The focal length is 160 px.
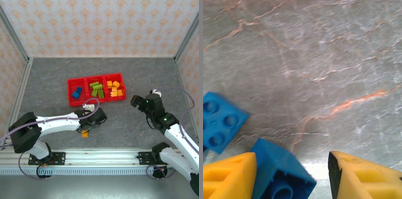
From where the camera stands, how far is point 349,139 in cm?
14.4

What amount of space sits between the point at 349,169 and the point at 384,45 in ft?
0.401

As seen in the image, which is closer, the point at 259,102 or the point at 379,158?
the point at 259,102

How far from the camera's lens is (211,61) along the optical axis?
122mm

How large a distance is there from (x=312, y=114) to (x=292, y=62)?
0.046m

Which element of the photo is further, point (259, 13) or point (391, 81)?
point (391, 81)

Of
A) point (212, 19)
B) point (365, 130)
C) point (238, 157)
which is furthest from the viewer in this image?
point (365, 130)

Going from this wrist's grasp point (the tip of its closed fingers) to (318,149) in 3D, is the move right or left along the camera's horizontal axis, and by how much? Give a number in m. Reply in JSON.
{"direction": "right", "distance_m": 0.020}

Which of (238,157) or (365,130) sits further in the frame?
(365,130)

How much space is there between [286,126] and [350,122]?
2.17 inches

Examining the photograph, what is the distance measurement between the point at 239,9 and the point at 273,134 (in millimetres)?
104

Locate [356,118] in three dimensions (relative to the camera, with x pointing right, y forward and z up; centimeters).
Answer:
(4.7, 14.5, -1.6)

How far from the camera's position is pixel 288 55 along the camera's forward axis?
0.133 meters

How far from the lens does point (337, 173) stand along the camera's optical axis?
77 millimetres

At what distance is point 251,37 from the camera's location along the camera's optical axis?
0.127 metres

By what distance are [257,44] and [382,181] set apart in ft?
0.393

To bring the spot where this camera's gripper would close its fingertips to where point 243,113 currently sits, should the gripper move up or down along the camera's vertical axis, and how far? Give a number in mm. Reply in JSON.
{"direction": "up", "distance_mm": 25}

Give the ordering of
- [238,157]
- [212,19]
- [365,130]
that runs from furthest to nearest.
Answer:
[365,130] → [212,19] → [238,157]

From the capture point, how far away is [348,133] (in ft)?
0.471

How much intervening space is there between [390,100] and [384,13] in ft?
0.254

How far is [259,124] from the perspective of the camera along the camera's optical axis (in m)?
0.129

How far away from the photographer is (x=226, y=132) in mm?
105

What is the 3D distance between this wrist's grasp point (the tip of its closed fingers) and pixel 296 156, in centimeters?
4.3

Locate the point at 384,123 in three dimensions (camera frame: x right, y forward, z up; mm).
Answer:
(73, 150, -21)

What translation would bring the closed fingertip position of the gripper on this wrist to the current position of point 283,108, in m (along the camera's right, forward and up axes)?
(-0.009, 0.039, 0.027)

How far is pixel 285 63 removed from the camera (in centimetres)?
13.3

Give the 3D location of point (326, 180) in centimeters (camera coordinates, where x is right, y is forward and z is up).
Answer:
(2.1, 14.0, -6.9)
